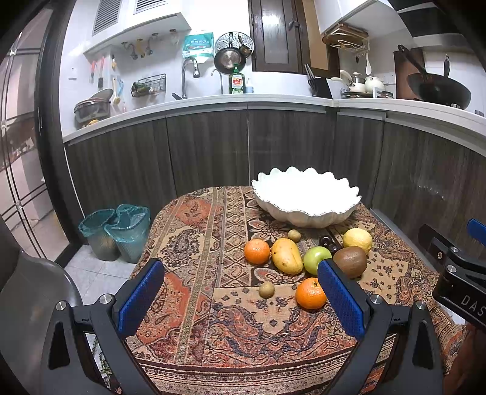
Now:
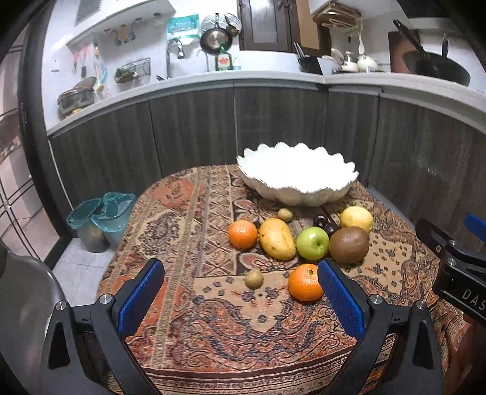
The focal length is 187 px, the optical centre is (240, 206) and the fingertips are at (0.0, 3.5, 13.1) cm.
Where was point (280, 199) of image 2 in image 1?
[290, 221]
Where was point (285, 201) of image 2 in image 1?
[295, 223]
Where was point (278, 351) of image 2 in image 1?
[286, 350]
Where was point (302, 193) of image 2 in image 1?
[309, 216]
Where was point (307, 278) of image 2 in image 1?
[312, 289]
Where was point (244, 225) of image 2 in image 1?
[259, 244]
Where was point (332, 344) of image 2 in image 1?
[331, 345]
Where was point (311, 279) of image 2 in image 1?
[315, 290]
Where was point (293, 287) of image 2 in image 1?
[300, 297]
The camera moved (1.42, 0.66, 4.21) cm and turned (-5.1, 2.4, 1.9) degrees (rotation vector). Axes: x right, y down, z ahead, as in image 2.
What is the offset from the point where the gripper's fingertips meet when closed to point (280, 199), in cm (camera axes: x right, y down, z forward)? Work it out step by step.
In image 1: (290, 221)
Lens distortion: small
Corrected for the turn = (290, 221) rotated by (5.1, -2.4, -1.9) degrees = (282, 203)
Shift in y = 203 - 199 = 4 px, too small to triangulate
Depth ~ 33.6 cm
Right of the camera = (x - centre x) * depth / focal length = (280 - 240) * 33.6 / 187 = 7.2 cm
Down from the camera = (y - centre y) * depth / focal length = (199 - 206) * 33.6 / 187 = -1.3 cm
From the fingertips = (right, down, depth) - fingertips = (7.2, -1.3, 33.6) - (0.0, 3.5, 13.1) = (7.2, -4.8, 20.5) cm
Would closing now pinch that exact spot? no
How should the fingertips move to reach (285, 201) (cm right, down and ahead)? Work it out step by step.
In image 1: (295, 223)
Lens distortion: small
Corrected for the turn = (295, 223) rotated by (5.1, -2.4, -1.9) degrees = (287, 205)
Shift in y = 205 - 201 = 4 px, too small to triangulate
Depth ~ 33.3 cm
Right of the camera ~ 8.2 cm
Down from the camera ~ -0.9 cm
From the fingertips = (right, down, depth) - fingertips = (8.2, -0.9, 33.3) - (0.0, 3.5, 13.1) = (8.2, -4.4, 20.2) cm
Would closing now pinch that exact spot? no
